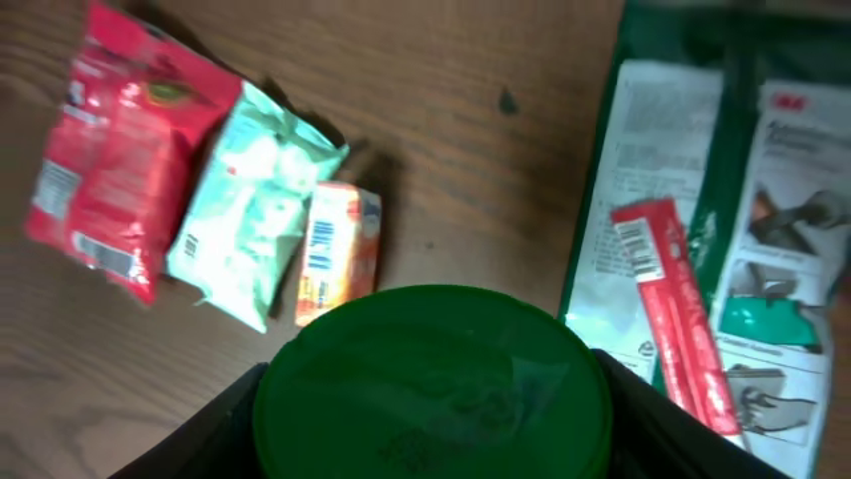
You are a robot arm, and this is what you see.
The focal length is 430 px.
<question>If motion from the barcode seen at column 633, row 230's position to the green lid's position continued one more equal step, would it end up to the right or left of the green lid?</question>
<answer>Left.</answer>
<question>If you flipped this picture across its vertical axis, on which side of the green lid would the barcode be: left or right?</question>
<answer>Left.</answer>
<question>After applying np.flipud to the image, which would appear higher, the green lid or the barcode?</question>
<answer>The green lid.</answer>
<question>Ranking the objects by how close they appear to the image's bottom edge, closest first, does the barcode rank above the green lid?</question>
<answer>No.</answer>
